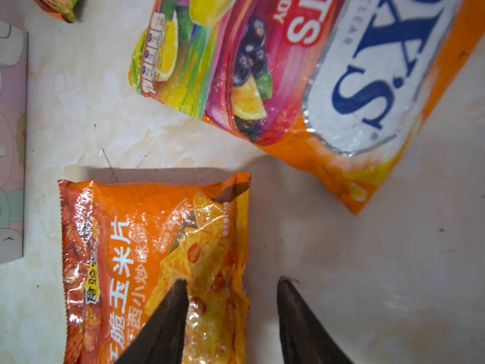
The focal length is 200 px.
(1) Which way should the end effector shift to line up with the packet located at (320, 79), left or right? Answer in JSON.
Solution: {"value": "right"}
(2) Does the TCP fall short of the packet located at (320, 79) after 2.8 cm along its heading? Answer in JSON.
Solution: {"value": false}
